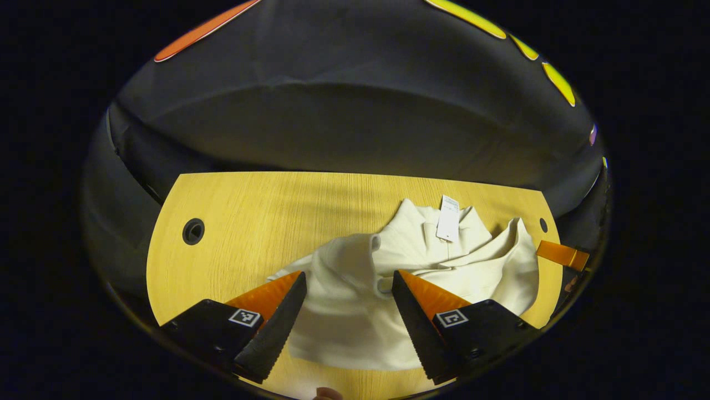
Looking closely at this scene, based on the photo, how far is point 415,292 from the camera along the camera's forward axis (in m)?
0.102

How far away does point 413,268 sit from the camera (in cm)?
20.0

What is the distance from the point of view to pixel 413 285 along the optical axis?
0.113 m

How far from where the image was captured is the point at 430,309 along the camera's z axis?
0.079 m

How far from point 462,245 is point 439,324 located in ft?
0.641

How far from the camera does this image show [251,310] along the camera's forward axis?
71 mm

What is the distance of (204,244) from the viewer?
176 millimetres

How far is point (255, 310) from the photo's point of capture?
7.3 centimetres

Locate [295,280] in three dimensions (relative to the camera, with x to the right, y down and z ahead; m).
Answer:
(-0.048, 0.072, 0.128)

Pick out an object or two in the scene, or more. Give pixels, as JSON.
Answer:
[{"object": "wooden table", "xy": [249, 222]}, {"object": "cream garment", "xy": [355, 300]}]

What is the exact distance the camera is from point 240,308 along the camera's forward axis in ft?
0.228

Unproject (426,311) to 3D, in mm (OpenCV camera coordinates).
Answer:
(41, 70, 77)
